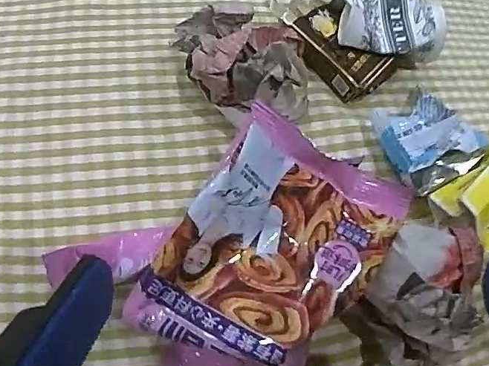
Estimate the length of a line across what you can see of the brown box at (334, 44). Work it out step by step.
Physical size: about 6.8 cm
Edges: (305, 13), (375, 88)
Size in the image = sqrt((375 - 305)^2 + (88 - 13)^2) = 103 px
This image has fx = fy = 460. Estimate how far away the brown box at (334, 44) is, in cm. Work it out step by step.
Depth = focal length * physical size / size in the image = 460 * 6.8 / 103 = 30.4 cm
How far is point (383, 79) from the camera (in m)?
0.305
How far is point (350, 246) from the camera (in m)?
0.180
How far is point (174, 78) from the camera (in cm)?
27.6
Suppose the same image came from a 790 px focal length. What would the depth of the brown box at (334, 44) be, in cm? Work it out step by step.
Depth = focal length * physical size / size in the image = 790 * 6.8 / 103 = 52.2 cm
